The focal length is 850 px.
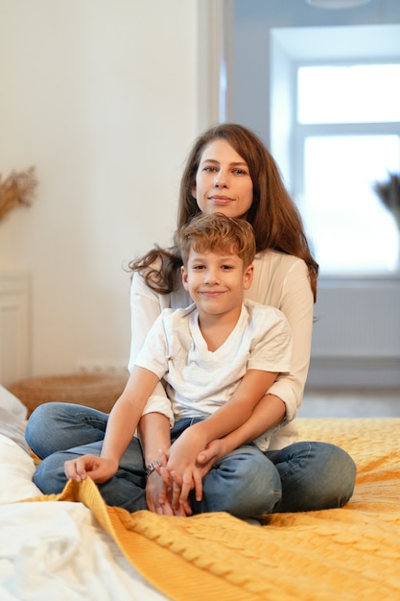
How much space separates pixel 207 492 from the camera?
4.83 ft

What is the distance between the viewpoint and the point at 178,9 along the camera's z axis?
12.9ft

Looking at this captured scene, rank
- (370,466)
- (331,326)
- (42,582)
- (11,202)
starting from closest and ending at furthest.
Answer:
(42,582) < (370,466) < (11,202) < (331,326)

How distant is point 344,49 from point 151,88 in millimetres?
2321

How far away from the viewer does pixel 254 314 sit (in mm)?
1668

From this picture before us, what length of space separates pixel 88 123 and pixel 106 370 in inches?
46.2

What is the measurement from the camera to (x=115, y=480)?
4.88ft

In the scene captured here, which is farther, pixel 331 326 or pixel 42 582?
pixel 331 326

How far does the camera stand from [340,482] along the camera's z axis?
5.13 feet

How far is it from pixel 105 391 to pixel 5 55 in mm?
1716

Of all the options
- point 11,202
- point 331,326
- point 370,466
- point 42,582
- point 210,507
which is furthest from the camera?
point 331,326

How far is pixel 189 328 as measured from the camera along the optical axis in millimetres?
1689

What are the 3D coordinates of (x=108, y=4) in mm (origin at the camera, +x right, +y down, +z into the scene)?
(-424, -1376, 3975)

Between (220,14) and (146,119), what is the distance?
585mm

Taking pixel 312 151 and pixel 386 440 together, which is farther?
pixel 312 151

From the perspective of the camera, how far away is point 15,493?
1.44 metres

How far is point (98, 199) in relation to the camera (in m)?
4.08

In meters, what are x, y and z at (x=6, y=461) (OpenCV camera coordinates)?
(-0.36, 0.30, 1.60)

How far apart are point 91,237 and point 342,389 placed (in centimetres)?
208

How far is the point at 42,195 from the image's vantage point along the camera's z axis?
13.4 feet

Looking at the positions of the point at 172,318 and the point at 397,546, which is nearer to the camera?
the point at 397,546

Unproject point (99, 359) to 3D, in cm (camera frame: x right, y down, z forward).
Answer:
(-49, 29, 413)

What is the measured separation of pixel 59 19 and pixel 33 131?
1.75ft
